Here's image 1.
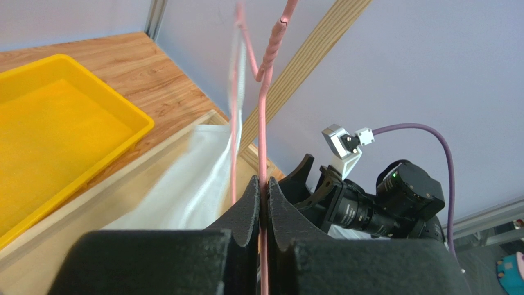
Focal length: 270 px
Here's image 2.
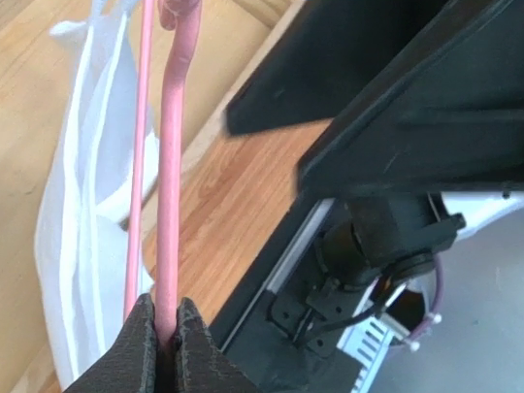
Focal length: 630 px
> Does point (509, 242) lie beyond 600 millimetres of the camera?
yes
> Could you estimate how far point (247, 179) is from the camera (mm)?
approx. 627 millimetres
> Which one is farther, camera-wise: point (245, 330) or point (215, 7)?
point (215, 7)
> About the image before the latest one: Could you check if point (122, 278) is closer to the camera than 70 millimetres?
yes
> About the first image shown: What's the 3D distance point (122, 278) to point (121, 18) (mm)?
approx. 925 millimetres
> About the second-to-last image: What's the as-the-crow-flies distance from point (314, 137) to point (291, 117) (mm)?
approx. 84 millimetres
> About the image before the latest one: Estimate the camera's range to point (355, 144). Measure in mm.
approx. 349 millimetres
